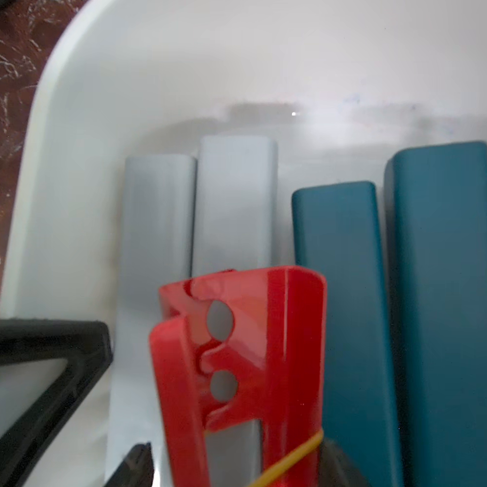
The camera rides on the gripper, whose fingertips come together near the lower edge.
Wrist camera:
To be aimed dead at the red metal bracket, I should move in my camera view up.
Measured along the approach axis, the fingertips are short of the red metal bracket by 18 millimeters.
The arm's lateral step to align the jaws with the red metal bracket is 11 millimeters to the right.
